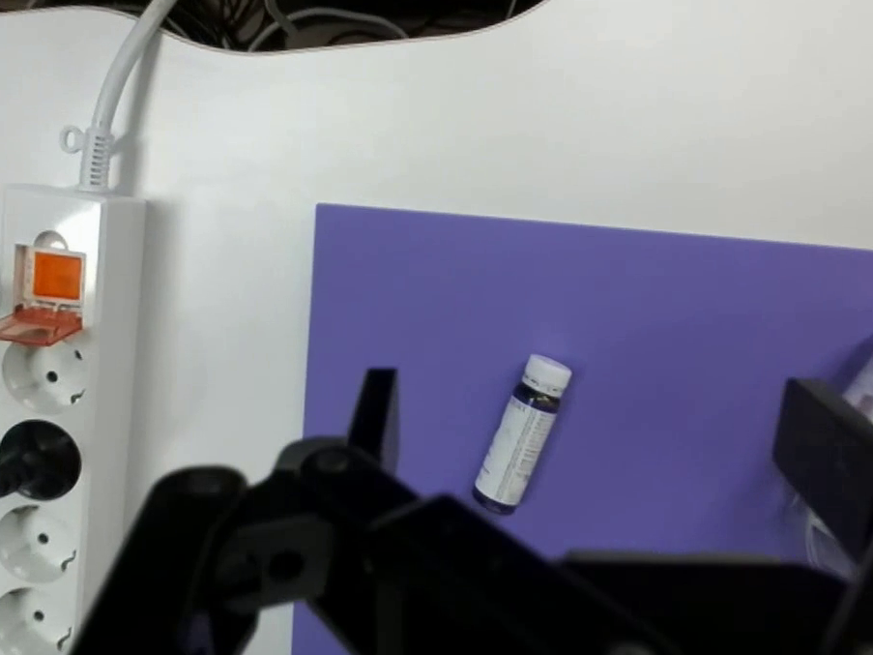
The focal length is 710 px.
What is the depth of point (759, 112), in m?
0.34
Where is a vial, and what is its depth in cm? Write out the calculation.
Pixel: (530, 414)
Edges: (499, 425), (543, 444)
Apparent size = sqrt((543 - 499)**2 + (444 - 425)**2) = 48 px
Physical size ~ 2.4 cm
Depth = focal length * physical size / apparent size = 710 * 2.4 / 48 = 35.5 cm
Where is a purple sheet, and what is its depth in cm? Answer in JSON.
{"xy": [684, 317], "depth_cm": 35.5}
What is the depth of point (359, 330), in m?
0.36
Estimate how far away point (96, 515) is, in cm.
34.3
